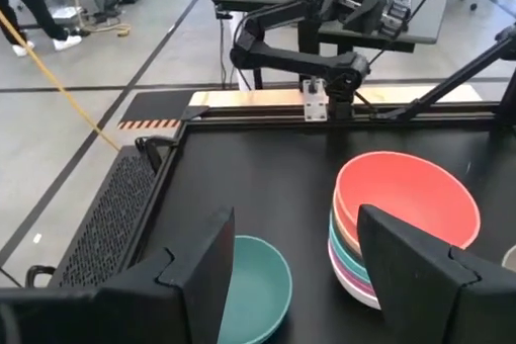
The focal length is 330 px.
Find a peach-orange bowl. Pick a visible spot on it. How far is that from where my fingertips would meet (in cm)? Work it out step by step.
Where the fingertips would meet: at (298, 222), depth ~ 11.0 cm
Peach-orange bowl: at (390, 180), depth ~ 40.7 cm
Forward = object depth - fingertip depth = 40.7 - 11.0 = 29.7 cm
Right of the fingertips ~ 14.2 cm
Down from the fingertips ~ 0.0 cm
Straight-line distance = sqrt(forward**2 + right**2 + down**2) = sqrt(29.7**2 + 14.2**2 + 0.0**2) = 32.9 cm
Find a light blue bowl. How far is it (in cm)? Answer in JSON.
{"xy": [356, 268], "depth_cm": 36.8}
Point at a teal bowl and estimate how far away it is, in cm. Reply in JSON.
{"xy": [259, 294], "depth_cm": 45.4}
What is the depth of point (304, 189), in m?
0.624
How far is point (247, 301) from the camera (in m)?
0.450
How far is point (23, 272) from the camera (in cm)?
152.4
